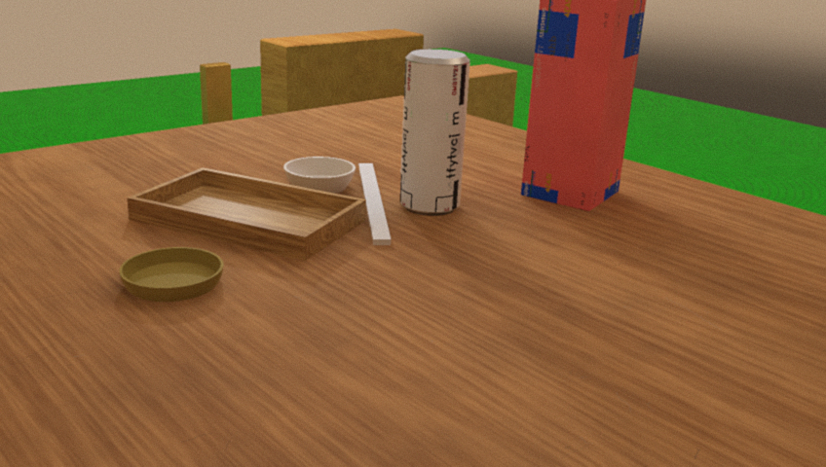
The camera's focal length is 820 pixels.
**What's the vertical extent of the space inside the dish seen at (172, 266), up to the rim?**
1.0 centimeters

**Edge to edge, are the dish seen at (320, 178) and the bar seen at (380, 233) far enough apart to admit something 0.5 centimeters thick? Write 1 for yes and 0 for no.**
1

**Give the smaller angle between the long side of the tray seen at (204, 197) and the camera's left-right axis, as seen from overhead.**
24°

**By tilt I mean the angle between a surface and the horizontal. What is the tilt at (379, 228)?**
0°

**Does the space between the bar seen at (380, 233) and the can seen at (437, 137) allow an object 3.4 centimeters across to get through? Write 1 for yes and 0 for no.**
0

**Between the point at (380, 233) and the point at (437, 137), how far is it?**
9.4 centimeters

